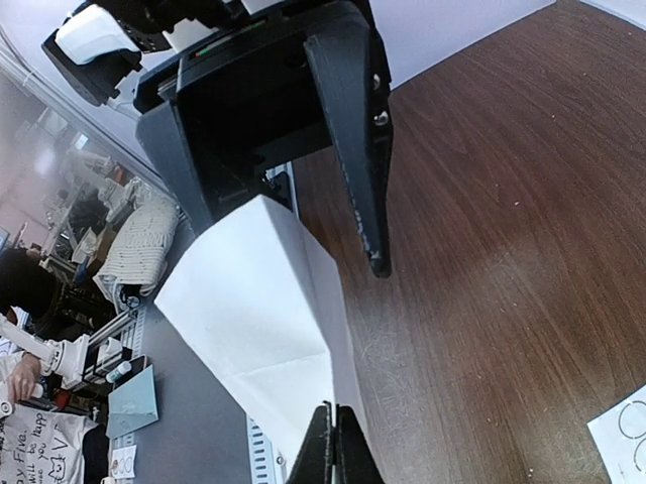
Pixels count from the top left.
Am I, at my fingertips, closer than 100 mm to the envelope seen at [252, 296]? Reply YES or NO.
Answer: YES
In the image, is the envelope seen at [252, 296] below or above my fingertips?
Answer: above
